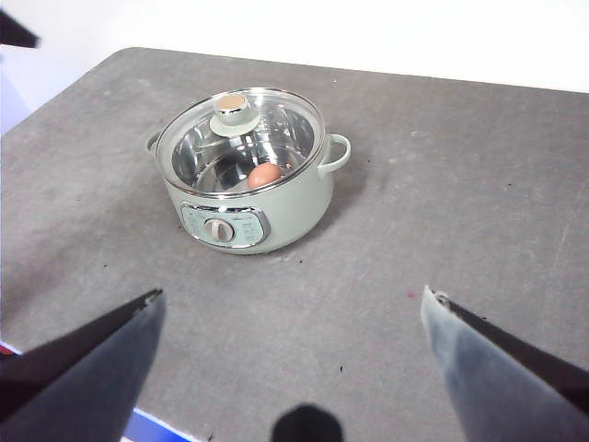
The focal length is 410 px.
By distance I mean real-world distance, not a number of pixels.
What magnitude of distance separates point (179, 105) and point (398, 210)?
539 millimetres

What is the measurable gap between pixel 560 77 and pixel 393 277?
527 mm

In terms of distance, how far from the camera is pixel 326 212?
2.113ft

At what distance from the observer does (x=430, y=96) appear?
0.806 m

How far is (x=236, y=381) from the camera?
1.597 feet

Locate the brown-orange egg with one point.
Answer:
[265, 176]

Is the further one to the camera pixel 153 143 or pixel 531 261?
pixel 153 143

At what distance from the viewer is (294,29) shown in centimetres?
89.9

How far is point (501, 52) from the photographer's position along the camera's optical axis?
2.521 ft

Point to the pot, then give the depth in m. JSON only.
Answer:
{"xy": [245, 199], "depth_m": 0.503}

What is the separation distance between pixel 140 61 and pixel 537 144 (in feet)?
3.002

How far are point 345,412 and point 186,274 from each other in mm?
289

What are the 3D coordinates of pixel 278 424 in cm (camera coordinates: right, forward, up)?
(-2.5, 45.0, -22.2)

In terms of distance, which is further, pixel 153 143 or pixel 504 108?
pixel 504 108

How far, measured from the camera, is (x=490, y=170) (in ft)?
2.151

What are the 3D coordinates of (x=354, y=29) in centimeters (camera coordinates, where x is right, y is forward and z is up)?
(10.7, 84.6, 38.7)

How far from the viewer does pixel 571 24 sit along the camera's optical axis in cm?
68.9

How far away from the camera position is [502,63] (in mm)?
781

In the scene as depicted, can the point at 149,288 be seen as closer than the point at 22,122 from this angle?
Yes
